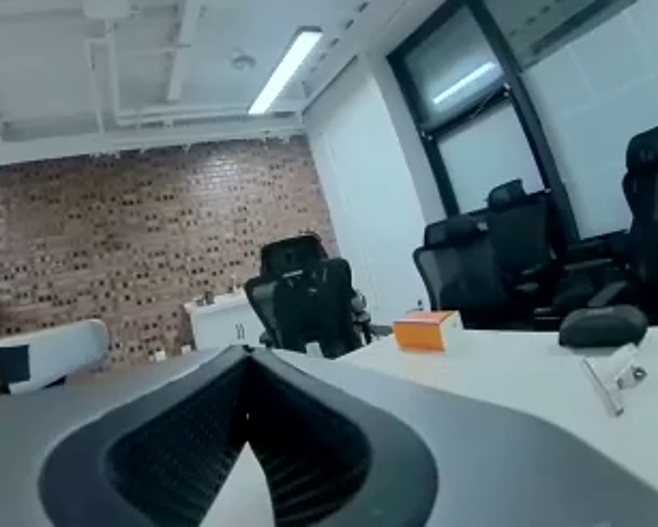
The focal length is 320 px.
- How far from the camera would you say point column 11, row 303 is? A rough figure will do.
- 202 cm.
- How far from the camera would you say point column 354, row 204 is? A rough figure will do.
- 330 cm.
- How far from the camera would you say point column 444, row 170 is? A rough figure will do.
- 272 cm.
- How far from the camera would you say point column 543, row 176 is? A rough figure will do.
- 205 cm.
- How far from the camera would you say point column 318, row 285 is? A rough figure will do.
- 155 cm.
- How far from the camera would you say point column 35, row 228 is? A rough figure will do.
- 214 cm.
